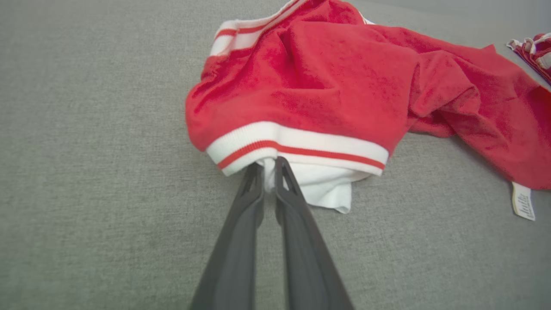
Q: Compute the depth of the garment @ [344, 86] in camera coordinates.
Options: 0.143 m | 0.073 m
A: 0.143 m
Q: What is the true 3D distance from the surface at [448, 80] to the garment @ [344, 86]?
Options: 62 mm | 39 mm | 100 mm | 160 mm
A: 100 mm
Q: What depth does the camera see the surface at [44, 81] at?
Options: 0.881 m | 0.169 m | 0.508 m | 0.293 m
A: 0.169 m
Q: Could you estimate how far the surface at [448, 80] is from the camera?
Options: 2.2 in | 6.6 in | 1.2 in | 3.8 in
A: 6.6 in
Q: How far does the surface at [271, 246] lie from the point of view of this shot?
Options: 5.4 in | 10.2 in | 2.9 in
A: 5.4 in
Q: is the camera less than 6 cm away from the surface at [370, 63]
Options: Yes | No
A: No
